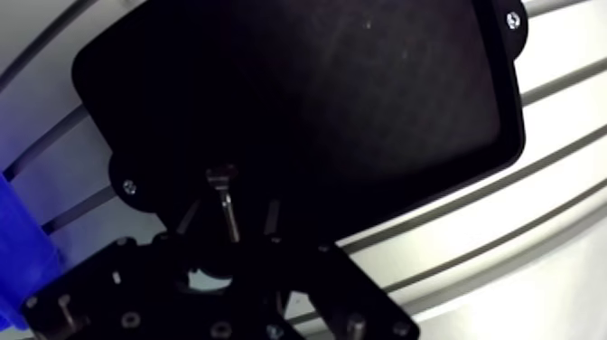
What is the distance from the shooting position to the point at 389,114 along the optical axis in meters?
0.17

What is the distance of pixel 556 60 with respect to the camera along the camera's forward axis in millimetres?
155

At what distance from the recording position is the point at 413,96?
0.16m

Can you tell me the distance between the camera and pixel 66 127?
0.17 metres

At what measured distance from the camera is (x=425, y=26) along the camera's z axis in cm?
14.6

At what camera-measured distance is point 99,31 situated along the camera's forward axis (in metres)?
0.14

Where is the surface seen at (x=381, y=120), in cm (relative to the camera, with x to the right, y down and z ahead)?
(4.1, -2.9, 17.0)

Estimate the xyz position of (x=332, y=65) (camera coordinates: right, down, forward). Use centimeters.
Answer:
(1.5, -5.3, 15.6)

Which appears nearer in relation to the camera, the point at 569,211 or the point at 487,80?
the point at 487,80

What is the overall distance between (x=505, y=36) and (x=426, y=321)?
0.695 ft

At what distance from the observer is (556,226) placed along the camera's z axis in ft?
0.71

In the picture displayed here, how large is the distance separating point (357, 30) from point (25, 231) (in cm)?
24.6

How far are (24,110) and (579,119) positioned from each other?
35.7 centimetres

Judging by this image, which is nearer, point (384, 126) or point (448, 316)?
point (384, 126)

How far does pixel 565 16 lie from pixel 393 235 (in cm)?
17.8

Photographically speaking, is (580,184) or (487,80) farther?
(580,184)

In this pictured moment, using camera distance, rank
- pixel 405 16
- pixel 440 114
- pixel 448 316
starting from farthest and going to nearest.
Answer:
pixel 448 316 → pixel 440 114 → pixel 405 16

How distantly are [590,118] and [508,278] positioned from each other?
136 mm

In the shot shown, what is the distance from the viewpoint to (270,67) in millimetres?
156

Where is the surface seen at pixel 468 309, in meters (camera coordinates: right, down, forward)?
(0.136, 0.105, 0.241)

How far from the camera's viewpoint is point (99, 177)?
0.18 metres

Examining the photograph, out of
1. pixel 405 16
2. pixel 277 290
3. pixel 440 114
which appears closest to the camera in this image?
pixel 277 290

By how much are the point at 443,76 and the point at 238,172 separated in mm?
114
